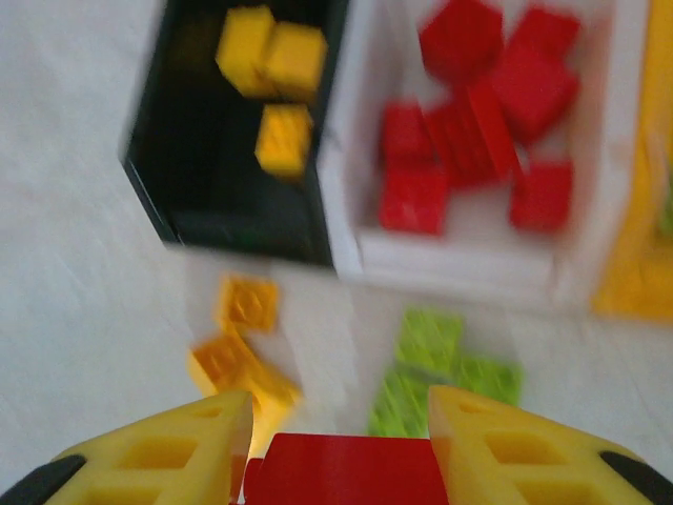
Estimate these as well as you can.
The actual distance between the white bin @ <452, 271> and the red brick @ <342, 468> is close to 13.4 cm.
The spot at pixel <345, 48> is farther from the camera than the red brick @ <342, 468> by 10.9 cm.
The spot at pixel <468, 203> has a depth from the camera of 23.8 cm.
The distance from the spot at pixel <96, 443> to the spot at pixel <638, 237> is 18.0 cm.
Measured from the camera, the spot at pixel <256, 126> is 29.5 cm away.
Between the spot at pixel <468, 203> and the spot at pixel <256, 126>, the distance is 15.7 cm.
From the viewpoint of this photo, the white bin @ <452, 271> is 20.0 cm away.
